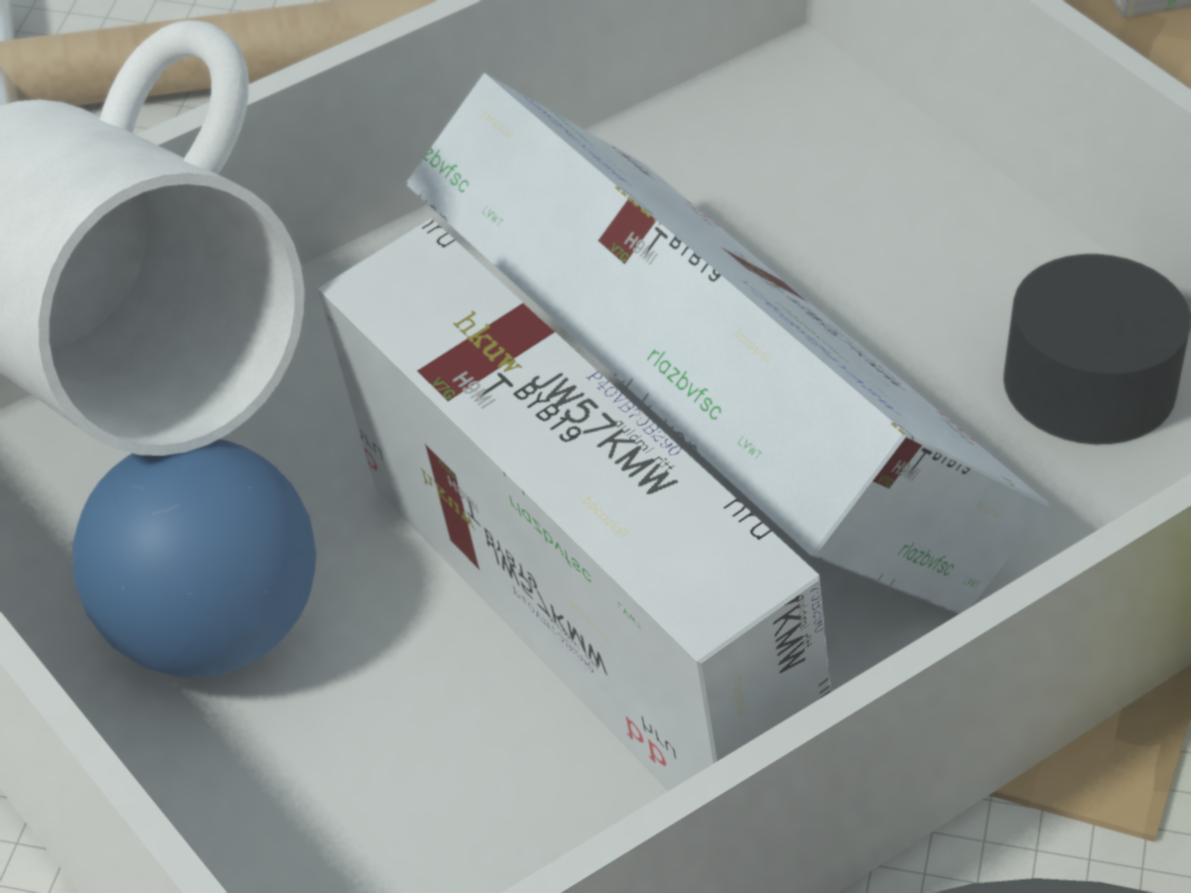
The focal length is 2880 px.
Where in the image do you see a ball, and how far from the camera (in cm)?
(195, 559), 76.3 cm

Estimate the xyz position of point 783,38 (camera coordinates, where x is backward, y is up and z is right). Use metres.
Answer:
(-1.013, 0.144, 0.066)

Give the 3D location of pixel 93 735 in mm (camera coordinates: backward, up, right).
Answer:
(-702, -71, -122)

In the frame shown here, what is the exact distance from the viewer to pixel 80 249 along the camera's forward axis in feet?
2.78

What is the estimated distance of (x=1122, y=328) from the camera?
2.832 feet

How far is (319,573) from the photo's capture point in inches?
32.93

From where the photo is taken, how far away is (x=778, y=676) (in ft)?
2.38

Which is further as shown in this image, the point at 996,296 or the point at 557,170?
the point at 996,296

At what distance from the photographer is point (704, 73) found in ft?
3.28

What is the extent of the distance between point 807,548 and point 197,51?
216 millimetres

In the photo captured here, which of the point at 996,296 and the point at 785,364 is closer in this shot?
the point at 785,364

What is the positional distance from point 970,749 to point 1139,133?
0.23m

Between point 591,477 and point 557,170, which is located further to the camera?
point 557,170

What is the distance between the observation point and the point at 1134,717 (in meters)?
0.80

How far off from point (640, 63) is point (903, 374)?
6.21 inches

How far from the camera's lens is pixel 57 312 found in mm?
848

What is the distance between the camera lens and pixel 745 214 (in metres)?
0.95
